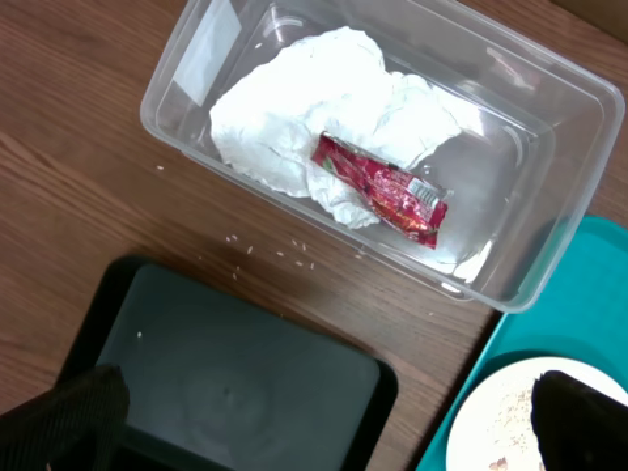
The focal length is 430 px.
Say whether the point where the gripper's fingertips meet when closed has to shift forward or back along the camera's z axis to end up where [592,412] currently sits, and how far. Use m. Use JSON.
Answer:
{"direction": "back", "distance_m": 0.022}

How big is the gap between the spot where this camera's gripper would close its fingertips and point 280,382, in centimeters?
32.3

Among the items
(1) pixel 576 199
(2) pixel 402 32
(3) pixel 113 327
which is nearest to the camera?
(1) pixel 576 199

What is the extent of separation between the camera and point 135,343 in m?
0.40

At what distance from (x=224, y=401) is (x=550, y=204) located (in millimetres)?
338

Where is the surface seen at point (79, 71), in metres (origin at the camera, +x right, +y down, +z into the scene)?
(-0.225, -0.158, 0.417)

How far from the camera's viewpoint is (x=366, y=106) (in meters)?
0.38

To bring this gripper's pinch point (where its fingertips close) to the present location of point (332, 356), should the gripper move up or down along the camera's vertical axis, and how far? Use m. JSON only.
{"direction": "down", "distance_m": 0.080}

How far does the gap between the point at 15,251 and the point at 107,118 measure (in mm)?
154

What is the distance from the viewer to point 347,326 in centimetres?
40.2

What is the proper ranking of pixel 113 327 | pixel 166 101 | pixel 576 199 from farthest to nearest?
1. pixel 113 327
2. pixel 166 101
3. pixel 576 199

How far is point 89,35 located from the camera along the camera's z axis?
41.8cm

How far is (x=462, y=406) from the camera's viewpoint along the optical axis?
0.38m

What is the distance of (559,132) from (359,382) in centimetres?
29.7

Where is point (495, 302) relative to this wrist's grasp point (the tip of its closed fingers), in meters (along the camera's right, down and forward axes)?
(0.128, 0.015, 0.207)

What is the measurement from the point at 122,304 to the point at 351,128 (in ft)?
0.87

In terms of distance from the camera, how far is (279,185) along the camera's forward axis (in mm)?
389

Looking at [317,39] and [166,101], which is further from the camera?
[317,39]

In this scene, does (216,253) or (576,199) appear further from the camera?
(216,253)

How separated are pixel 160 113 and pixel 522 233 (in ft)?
1.05

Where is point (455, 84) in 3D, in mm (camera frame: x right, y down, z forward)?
(133, -142, 393)

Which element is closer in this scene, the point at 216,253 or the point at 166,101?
the point at 166,101

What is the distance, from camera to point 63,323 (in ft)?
1.34

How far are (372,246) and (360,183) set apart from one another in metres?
0.06

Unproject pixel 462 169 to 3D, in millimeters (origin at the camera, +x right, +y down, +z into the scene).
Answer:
(142, -63, 401)

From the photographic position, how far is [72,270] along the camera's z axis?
16.16 inches

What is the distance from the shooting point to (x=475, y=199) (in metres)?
0.40
